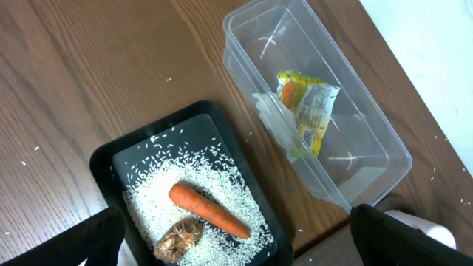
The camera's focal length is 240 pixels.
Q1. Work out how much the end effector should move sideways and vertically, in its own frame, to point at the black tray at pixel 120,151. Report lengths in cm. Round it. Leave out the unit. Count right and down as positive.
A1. [-17, 10]

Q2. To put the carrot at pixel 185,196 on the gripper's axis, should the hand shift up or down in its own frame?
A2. down

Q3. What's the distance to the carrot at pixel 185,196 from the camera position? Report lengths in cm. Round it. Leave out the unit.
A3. 33

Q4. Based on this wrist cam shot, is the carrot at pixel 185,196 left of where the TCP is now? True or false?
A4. True.

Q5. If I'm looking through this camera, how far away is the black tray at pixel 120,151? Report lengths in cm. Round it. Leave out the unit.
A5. 35

